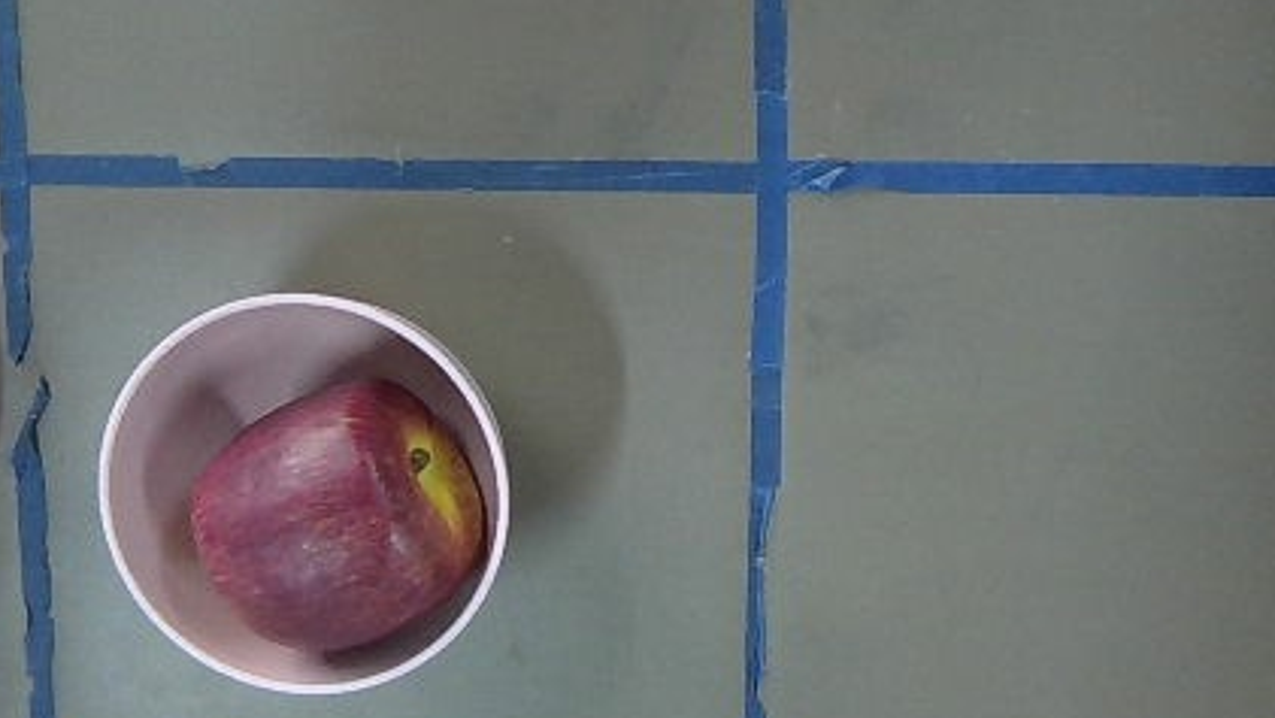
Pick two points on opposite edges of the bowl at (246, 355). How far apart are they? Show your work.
True size ≈ 11.7 cm
Opposite edges: (101, 493), (507, 493)
Apparent size = 507 − 101 = 406 px
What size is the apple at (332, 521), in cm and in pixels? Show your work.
True size ≈ 7.8 cm
Opposite edges: (214, 581), (466, 455)
Apparent size = √((466 − 214)² + (581 − 455)²) = 282 px
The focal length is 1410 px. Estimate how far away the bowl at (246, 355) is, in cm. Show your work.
Distance = focal length × true size ÷ apparent size = 1410 × 11.7 ÷ 406 = 40.6 cm
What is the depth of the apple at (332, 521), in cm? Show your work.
Distance = focal length × true size ÷ apparent size = 1410 × 7.8 ÷ 282 = 39.0 cm
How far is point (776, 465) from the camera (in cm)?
45.9
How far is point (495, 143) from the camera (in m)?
0.446
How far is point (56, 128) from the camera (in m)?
0.449
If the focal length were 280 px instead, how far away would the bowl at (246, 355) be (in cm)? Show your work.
Distance = focal length × true size ÷ apparent size = 280 × 11.7 ÷ 406 = 8.1 cm
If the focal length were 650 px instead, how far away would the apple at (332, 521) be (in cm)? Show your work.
Distance = focal length × true size ÷ apparent size = 650 × 7.8 ÷ 282 = 18.0 cm
